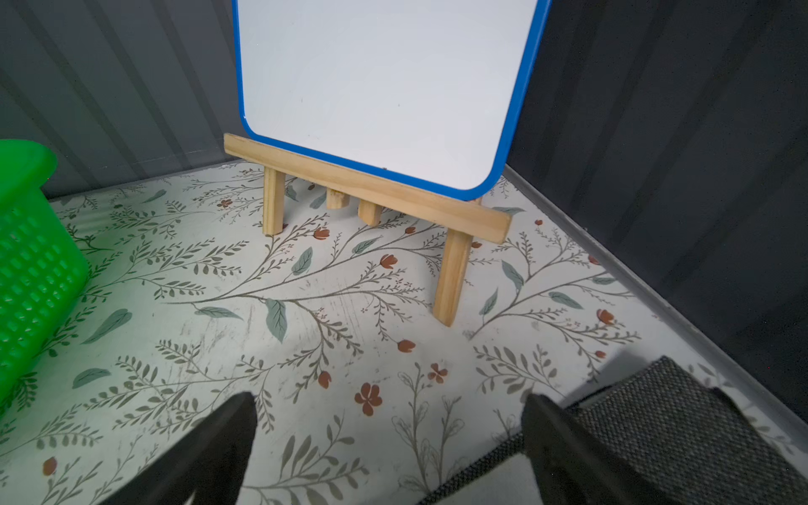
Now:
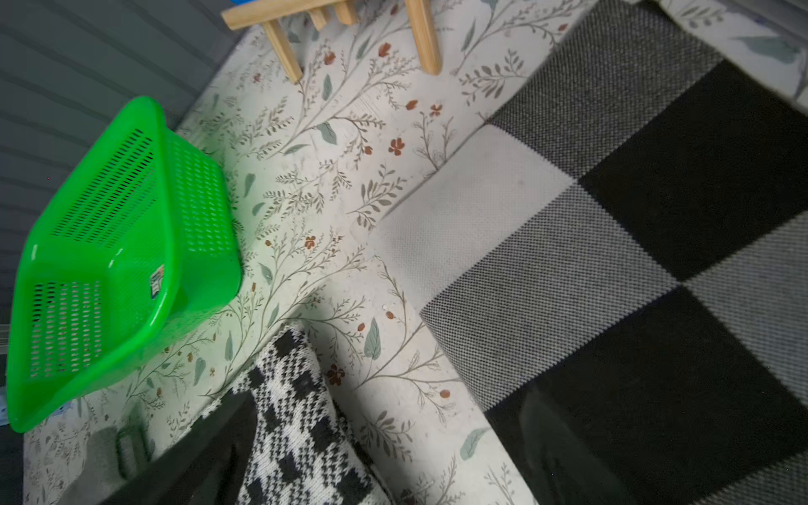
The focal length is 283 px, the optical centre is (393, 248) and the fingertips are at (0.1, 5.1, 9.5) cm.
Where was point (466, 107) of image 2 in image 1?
[480, 393]
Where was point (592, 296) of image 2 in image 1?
out of view
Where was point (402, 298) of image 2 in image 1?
out of view
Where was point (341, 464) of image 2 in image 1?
out of view
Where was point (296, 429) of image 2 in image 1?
out of view
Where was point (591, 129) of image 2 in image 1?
out of view
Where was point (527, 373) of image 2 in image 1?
out of view
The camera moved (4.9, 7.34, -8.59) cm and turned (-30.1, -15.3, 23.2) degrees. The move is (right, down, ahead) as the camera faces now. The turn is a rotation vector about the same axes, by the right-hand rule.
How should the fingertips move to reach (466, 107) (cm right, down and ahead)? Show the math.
In image 1: (480, 393)
Lens distortion: small
With the camera's turn undone = (480, 393) rotated by (30.1, 15.3, -23.2) degrees = (584, 181)
Parallax in x = 584 - 466 = 118 px
Pixels from centre = 584 - 393 = 191 px
Depth = (focal length * move right - pixels from centre * move ahead) / parallax = (283 * 4.9 - 191 * (-8.59)) / 118 = (1386.7 - (-1640.69)) / 118 = 3027.39 / 118 = 25.7 cm
Right of the camera ~ 6.6 cm
Down from the camera ~ -11.9 cm
Offset = (right, down, depth) - fingertips = (6.6, -11.9, 25.7) - (0.1, 5.1, 9.5) = (6.5, -17.0, 16.2) cm
Is that point where the fingertips would close? no
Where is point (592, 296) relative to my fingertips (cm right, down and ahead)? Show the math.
In image 1: out of view, so can't triangulate
Depth ~ 17.5 cm
Right of the camera ~ 12.4 cm
Down from the camera ~ 2.8 cm
Offset = (right, down, depth) - fingertips = (12.4, 2.8, 17.5) - (0.1, 5.1, 9.5) = (12.3, -2.3, 8.0) cm
Is that point where the fingertips would close? no
